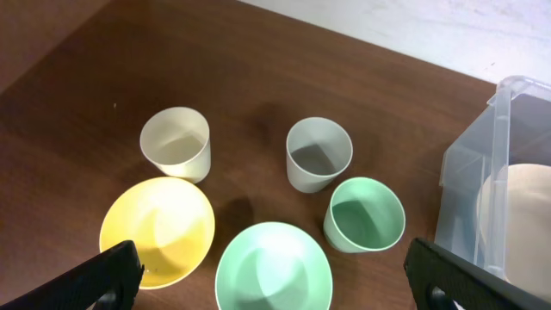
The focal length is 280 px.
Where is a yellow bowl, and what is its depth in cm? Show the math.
Location: (159, 216)
Endpoints: (122, 194), (197, 264)
Size in the image = sqrt((197 - 122)^2 + (264 - 194)^2) = 103 px
True size: about 11.8 cm
Depth = focal length * true size / size in the image = 280 * 11.8 / 103 = 32.1 cm
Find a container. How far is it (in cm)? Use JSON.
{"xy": [505, 139], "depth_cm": 26.3}
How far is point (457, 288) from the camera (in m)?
0.070
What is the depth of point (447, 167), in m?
0.387
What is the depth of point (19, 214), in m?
0.349
